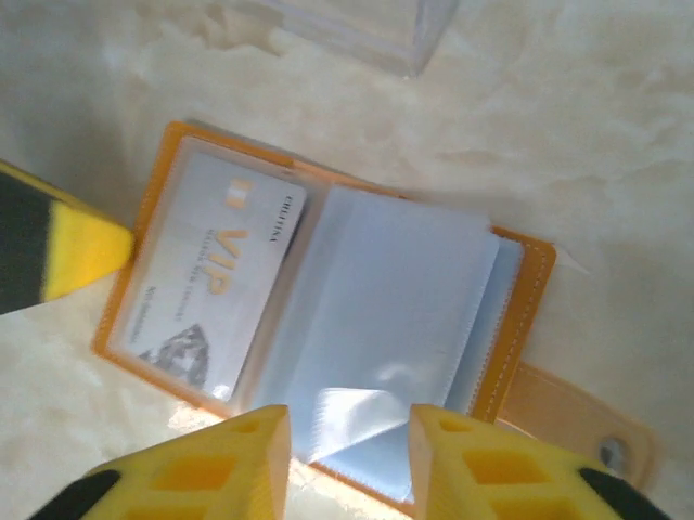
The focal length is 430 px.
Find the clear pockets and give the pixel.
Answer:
(381, 293)

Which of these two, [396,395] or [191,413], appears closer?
[396,395]

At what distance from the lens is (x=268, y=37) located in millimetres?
180

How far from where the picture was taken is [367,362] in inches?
5.75

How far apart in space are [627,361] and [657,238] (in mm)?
42

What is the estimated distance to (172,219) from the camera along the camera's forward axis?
0.560 ft

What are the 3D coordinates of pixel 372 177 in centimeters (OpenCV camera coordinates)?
(1.0, -3.4, 16.3)

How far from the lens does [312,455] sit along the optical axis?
146mm

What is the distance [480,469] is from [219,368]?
113 millimetres

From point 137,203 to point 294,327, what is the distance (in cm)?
9.3

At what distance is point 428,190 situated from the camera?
0.519 ft

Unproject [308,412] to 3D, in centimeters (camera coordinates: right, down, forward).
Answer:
(-1.3, 5.1, 14.8)

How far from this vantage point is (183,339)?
0.538 ft

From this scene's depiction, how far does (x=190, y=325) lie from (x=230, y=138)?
79 millimetres

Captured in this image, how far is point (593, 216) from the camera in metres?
0.145

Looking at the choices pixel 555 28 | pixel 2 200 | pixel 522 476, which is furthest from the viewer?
pixel 555 28

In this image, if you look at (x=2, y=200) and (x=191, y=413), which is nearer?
(x=2, y=200)

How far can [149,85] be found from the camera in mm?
191
